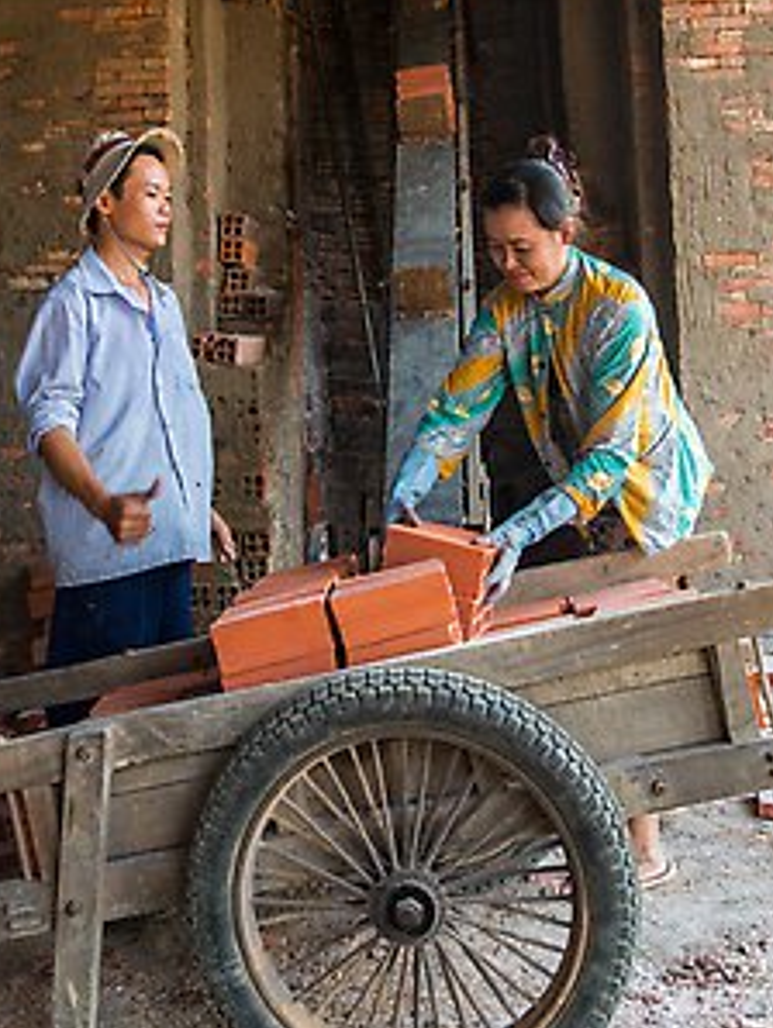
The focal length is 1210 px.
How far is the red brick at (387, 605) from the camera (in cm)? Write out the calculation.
Endpoints: (334, 625), (455, 600)
True span ≈ 25.3 cm
Span in the image = √((455 − 334)² + (625 − 600)²) = 124 px
Distance from the camera = focal length × true span ÷ span in the image = 1210 × 25.3 ÷ 124 = 246.9 cm
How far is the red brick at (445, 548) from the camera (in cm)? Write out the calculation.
Endpoints: (383, 539), (490, 570)
True span ≈ 25.0 cm
Span in the image = √((490 − 383)² + (570 − 539)²) = 111 px
Distance from the camera = focal length × true span ÷ span in the image = 1210 × 25.0 ÷ 111 = 272.5 cm
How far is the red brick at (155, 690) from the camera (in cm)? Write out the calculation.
Endpoints: (93, 706), (217, 680)
True span ≈ 29.6 cm
Span in the image = √((217 − 93)² + (706 − 680)²) = 127 px
Distance from the camera = focal length × true span ÷ span in the image = 1210 × 29.6 ÷ 127 = 282.0 cm
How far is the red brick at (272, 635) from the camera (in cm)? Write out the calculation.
Endpoints: (212, 652), (331, 629)
True span ≈ 24.8 cm
Span in the image = √((331 − 212)² + (652 − 629)²) = 121 px
Distance from the camera = focal length × true span ÷ span in the image = 1210 × 24.8 ÷ 121 = 248.0 cm
